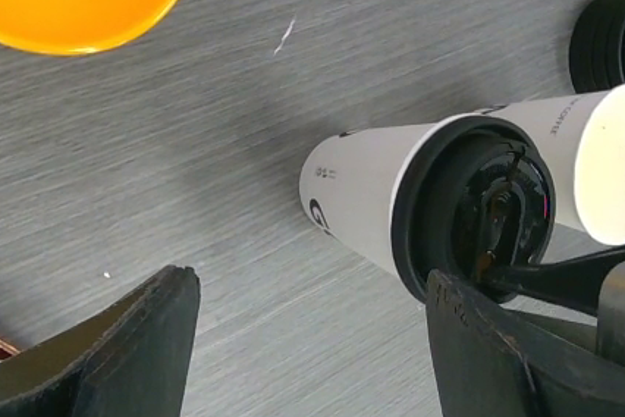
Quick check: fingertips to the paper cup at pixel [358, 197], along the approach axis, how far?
9 cm
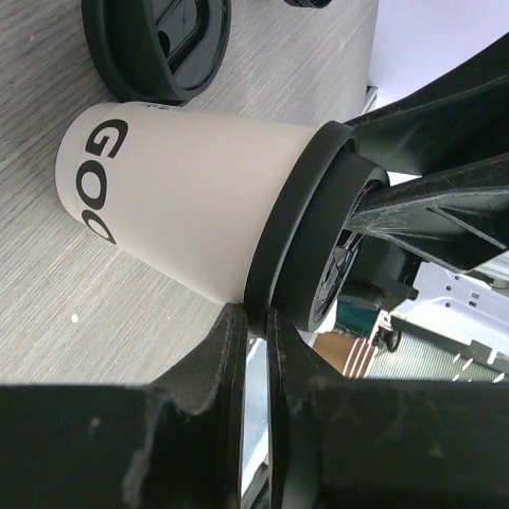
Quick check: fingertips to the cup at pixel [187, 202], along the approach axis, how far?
3 cm
